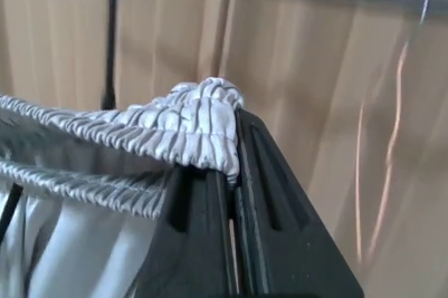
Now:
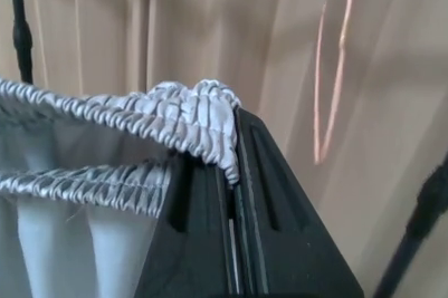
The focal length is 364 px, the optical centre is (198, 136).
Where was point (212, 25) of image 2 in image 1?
[273, 101]
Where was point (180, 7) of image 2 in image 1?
[245, 83]
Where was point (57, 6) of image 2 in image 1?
[135, 71]
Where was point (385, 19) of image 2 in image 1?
[439, 113]
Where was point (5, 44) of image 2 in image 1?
[84, 97]
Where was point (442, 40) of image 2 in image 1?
out of view
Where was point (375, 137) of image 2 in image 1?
[426, 221]
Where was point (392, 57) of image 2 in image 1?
[445, 148]
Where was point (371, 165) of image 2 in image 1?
[421, 248]
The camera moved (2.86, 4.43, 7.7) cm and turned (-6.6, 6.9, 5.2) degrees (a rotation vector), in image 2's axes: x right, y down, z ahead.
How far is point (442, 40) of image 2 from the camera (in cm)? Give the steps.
In image 1: out of view, so can't triangulate
Depth by eye ≈ 58.4 cm
